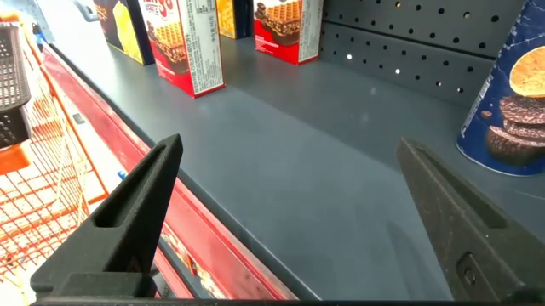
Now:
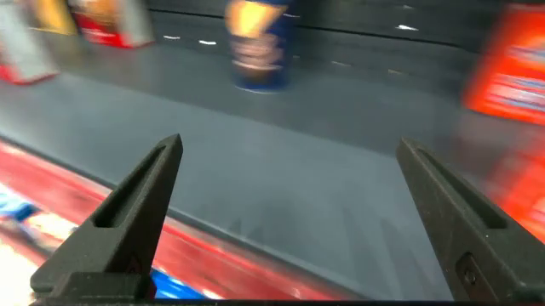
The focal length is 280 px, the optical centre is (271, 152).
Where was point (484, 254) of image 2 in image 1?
on the gripper
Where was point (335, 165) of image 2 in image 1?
out of view
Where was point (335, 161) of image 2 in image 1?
out of view
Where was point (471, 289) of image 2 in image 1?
on the gripper
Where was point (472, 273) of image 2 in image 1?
on the gripper
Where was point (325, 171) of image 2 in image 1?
out of view
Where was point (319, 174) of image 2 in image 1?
out of view
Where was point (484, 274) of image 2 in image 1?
on the gripper
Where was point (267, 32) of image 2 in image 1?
out of view
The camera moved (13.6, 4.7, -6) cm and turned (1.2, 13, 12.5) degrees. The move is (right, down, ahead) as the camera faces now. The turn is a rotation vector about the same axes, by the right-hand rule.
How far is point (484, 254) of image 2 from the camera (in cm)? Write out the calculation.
Match in image 1: it moves with the camera, so can't triangulate
Depth by eye ≈ 7.1 cm
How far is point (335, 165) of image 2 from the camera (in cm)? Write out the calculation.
Match in image 1: out of view, so can't triangulate
Depth by eye ≈ 21.2 cm
